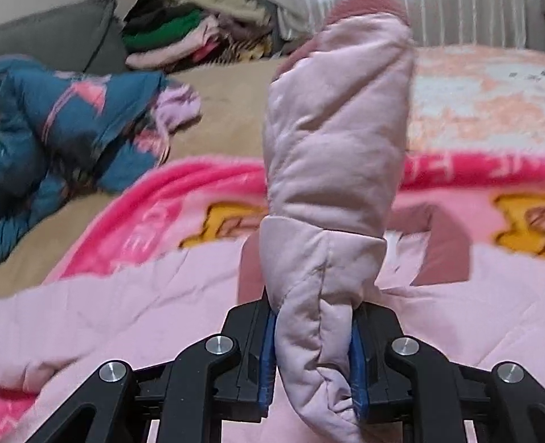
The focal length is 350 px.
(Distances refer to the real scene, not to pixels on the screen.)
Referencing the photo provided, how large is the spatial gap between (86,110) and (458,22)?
2.42m

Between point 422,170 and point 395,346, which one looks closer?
point 395,346

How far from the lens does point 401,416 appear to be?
0.211 feet

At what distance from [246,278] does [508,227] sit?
0.30m

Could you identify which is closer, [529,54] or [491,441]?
[491,441]

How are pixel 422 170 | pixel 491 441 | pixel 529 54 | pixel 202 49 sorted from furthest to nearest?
pixel 202 49 → pixel 529 54 → pixel 422 170 → pixel 491 441

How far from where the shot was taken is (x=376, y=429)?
81mm

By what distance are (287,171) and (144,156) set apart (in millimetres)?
688

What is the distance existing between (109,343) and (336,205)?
0.31 meters

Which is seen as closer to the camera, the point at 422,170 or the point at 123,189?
the point at 422,170

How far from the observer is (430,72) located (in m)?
0.92

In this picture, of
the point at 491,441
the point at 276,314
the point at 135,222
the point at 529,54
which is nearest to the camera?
the point at 491,441

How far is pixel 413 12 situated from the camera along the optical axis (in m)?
1.95

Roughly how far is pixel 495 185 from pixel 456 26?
7.398 feet

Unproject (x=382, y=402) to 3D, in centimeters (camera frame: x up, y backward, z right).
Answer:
(-3.9, -6.4, 2.2)

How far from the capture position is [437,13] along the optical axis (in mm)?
1911

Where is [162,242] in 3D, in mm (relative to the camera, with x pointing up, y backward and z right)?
(-31, -485, -159)

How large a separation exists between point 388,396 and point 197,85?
4.662ft

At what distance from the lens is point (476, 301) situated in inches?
10.03

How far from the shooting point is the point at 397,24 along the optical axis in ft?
0.30

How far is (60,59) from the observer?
134.5cm

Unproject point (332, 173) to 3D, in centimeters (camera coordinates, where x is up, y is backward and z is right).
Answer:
(1.3, -9.6, 1.7)

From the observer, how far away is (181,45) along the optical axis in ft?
5.54
